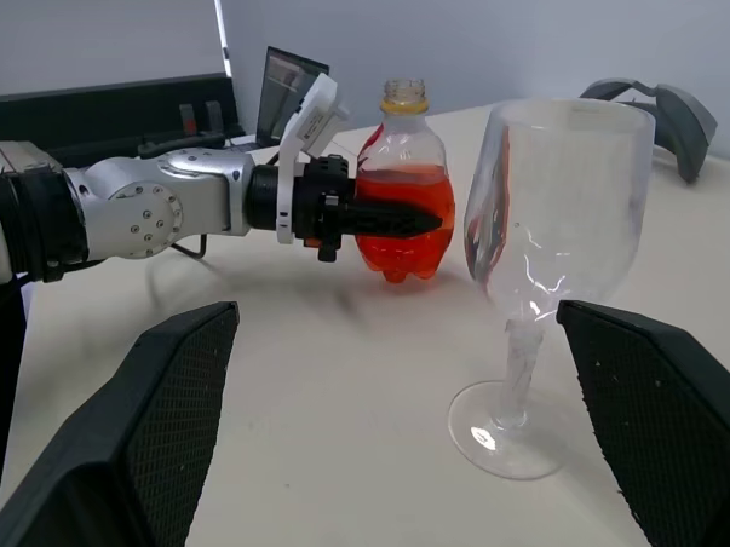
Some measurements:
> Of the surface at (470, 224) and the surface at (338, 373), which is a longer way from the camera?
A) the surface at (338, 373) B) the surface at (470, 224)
A)
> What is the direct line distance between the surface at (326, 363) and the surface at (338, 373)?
0.5 inches
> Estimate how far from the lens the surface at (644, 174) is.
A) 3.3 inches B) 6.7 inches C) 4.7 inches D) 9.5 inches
B)
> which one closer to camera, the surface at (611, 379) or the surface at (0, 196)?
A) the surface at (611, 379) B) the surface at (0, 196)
A)
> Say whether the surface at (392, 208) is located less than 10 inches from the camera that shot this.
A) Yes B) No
B)
